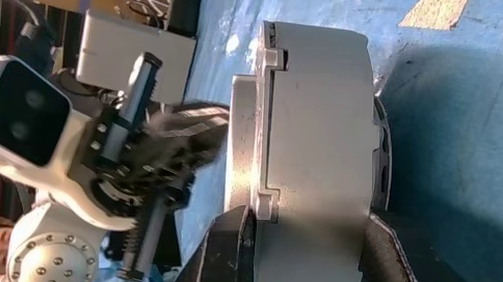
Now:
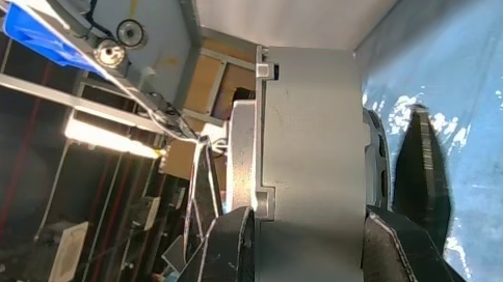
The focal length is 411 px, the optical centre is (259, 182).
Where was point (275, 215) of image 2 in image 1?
moved
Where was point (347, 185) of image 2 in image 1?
moved
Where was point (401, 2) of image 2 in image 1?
out of view
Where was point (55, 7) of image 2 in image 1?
out of view
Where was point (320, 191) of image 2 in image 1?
moved
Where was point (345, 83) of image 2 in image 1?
moved
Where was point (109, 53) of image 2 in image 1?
out of view
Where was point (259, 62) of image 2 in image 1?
moved
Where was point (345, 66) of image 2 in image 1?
moved
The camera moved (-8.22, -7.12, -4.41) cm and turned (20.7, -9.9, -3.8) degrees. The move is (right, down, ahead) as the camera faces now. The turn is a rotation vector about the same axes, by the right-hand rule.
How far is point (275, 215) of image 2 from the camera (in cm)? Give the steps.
Match in image 1: it moved, so can't triangulate
Depth by eye ≈ 9.3 cm
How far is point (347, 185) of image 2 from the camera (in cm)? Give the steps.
Match in image 1: it moved, so can't triangulate
Depth by eye ≈ 9.3 cm
